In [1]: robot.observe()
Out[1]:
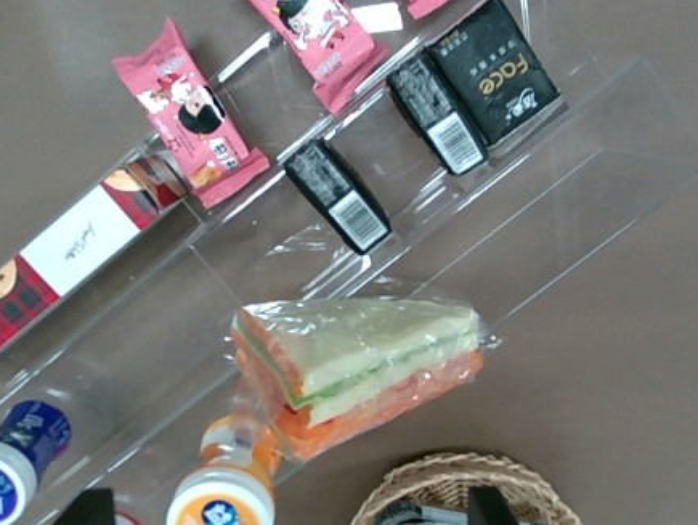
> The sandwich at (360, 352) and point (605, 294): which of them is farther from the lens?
point (605, 294)
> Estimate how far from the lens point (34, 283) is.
40.6 cm
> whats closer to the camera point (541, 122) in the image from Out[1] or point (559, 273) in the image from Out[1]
point (541, 122) in the image from Out[1]
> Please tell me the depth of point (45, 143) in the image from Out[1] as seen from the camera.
49.7 cm
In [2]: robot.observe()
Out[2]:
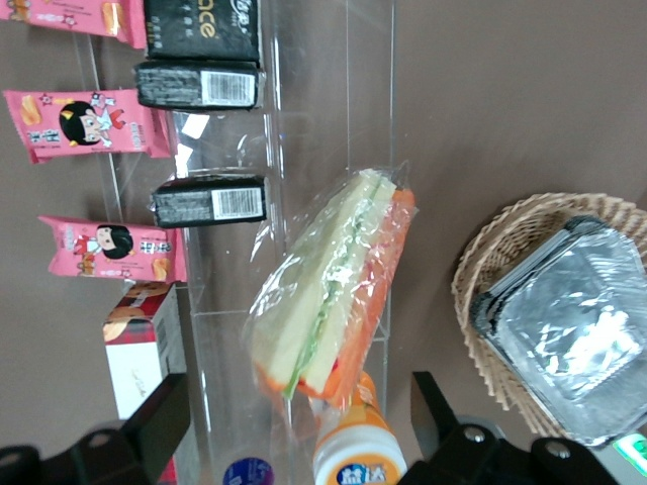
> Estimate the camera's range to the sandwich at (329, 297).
19.6 cm
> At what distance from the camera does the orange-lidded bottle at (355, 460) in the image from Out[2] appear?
21.8 cm
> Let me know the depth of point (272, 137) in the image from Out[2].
38.5 cm
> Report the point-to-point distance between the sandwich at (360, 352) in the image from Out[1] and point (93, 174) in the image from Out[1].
31.9 cm
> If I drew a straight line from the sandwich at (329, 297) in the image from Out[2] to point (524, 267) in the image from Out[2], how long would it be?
26.4 cm
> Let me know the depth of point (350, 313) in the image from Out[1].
34.1 cm
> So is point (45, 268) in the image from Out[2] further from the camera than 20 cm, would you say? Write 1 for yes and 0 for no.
1
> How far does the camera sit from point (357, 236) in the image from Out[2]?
22.0 cm
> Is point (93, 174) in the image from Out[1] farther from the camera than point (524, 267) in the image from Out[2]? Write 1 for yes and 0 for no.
1
